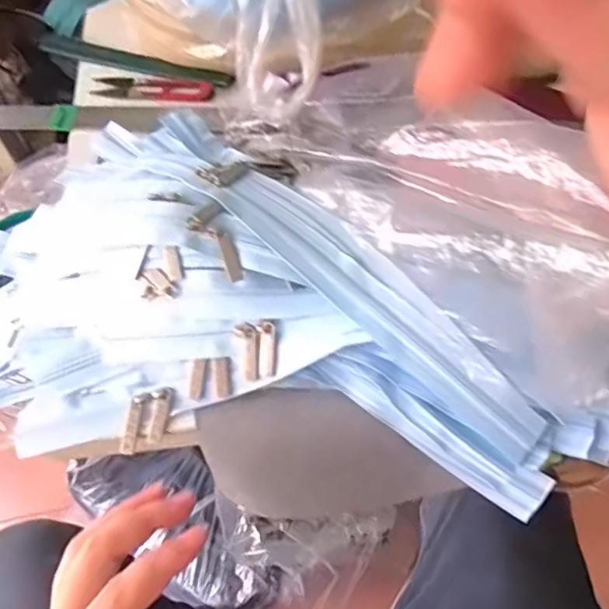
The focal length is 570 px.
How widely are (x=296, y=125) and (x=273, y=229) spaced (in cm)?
15.0

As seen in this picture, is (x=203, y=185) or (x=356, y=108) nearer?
(x=203, y=185)

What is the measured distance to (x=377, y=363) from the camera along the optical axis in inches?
14.60

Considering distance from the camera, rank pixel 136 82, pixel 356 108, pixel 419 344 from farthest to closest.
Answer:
pixel 136 82 → pixel 356 108 → pixel 419 344

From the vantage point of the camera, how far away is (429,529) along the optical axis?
22.25 inches

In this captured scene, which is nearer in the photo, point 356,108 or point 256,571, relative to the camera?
point 356,108

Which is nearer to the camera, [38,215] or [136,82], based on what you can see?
[38,215]

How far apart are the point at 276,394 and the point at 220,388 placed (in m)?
0.038

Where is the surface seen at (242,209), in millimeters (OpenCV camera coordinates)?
(-43, -66, 393)

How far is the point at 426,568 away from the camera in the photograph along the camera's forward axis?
0.533 m

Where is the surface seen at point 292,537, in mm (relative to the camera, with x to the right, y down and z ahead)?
(-16, 319, 778)

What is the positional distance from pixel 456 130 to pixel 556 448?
230 mm

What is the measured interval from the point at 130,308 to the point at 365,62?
0.307m

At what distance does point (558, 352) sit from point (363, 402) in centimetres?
12.6

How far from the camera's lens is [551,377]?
0.333m

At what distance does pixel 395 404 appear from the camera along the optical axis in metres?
0.374

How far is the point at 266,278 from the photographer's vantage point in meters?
0.383

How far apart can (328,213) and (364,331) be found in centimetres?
8.5

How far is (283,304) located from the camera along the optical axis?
383 millimetres

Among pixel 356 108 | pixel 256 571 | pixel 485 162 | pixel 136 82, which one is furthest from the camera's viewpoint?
pixel 256 571

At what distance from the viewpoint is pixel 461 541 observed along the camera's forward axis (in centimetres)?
52.9

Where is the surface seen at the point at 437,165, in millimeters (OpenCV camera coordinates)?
(96, -100, 409)

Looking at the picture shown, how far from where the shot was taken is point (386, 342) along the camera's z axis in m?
0.366
